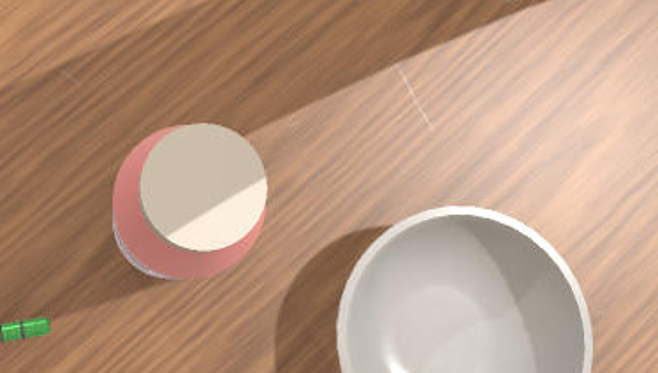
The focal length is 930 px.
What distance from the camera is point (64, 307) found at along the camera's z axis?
33.2 centimetres

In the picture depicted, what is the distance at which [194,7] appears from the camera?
1.161 feet

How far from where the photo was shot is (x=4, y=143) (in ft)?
1.090

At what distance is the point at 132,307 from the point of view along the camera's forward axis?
338mm

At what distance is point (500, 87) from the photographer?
1.244ft

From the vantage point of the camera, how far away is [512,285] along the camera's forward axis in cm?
36.2
